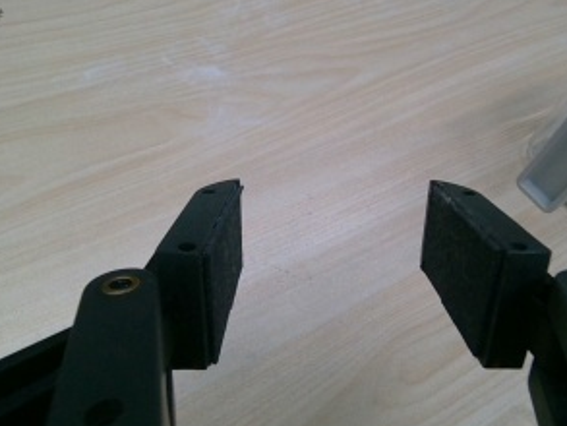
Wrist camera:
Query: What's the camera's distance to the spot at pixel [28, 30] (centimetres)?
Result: 27.5cm
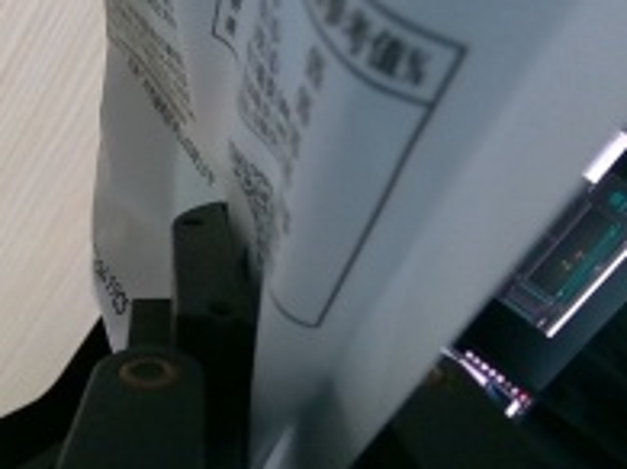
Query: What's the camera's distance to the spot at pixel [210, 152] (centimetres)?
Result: 10.3cm
